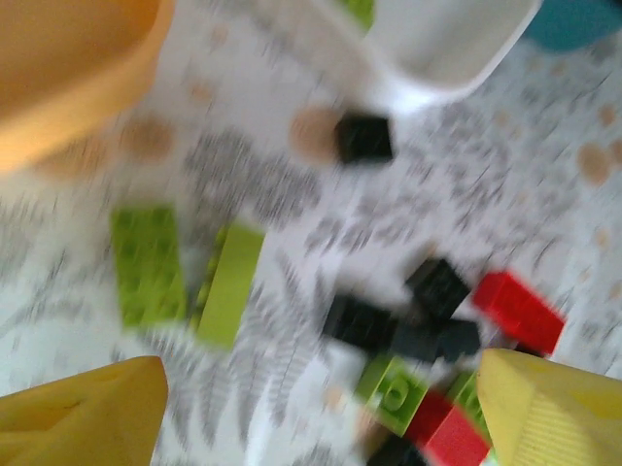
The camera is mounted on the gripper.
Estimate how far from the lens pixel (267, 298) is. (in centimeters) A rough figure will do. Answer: 23 centimeters
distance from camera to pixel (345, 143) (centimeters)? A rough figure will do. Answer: 24 centimeters
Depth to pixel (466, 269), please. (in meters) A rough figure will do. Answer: 0.28 meters
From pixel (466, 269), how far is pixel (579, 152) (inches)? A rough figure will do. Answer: 7 inches
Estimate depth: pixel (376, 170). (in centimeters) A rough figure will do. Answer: 26 centimeters
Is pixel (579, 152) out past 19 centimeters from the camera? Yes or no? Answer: yes
